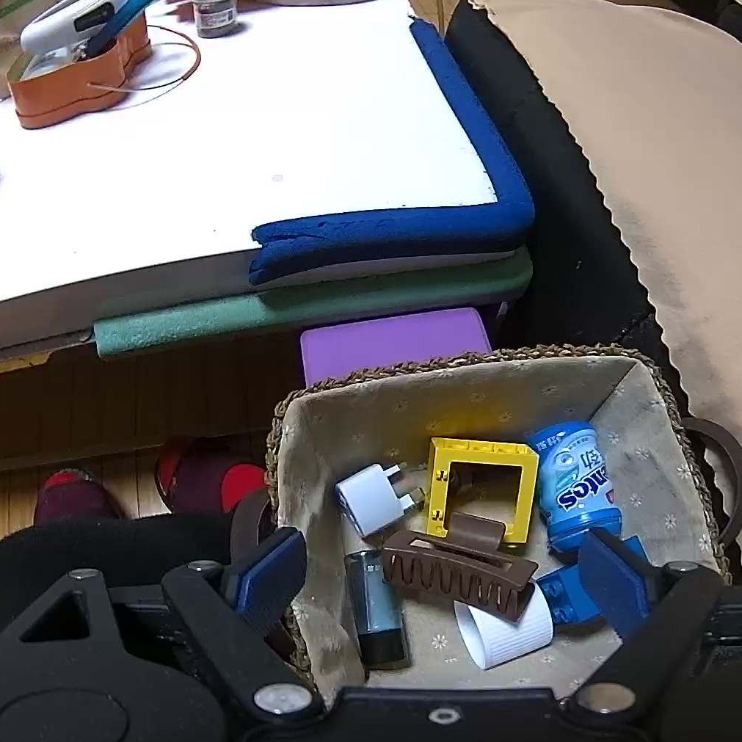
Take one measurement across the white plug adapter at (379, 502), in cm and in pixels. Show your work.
Real size ≈ 3.4 cm
Endpoints: (362, 470), (391, 523)
Size in pixels = sqrt((391 - 362)^2 + (523 - 470)^2) = 60 px
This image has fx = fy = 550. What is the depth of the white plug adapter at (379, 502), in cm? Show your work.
Distance = focal length * real size / size in pixels = 550 * 3.4 / 60 = 31.2 cm
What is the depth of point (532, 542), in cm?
32.6
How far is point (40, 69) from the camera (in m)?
0.34
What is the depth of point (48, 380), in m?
0.55
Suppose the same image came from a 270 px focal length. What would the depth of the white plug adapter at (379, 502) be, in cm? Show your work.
Distance = focal length * real size / size in pixels = 270 * 3.4 / 60 = 15.3 cm
